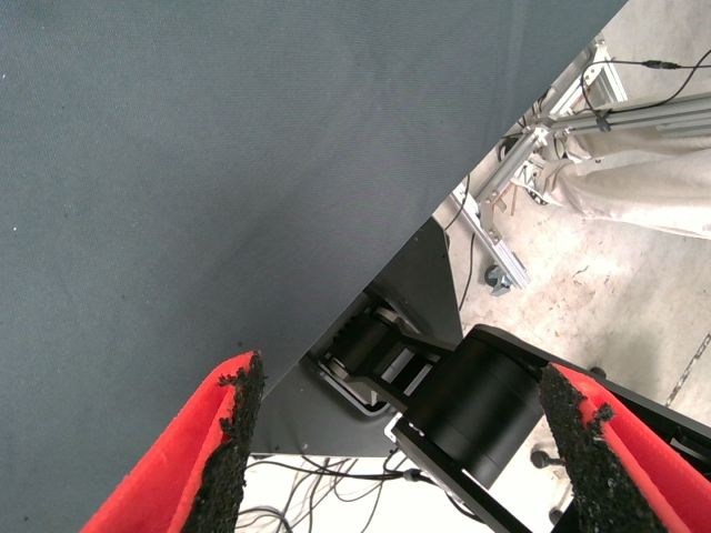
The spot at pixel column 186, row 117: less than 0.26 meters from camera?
yes
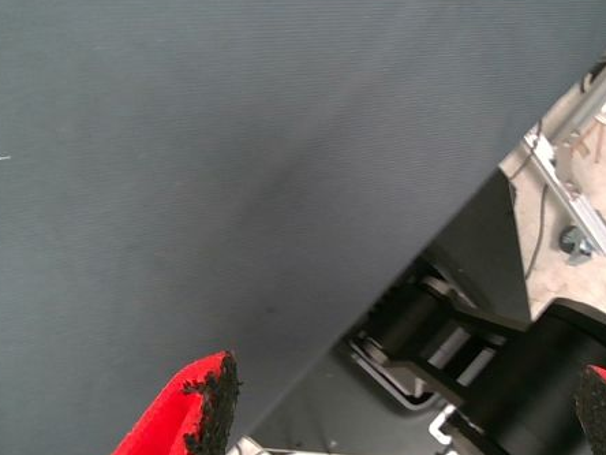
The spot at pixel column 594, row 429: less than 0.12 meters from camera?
yes
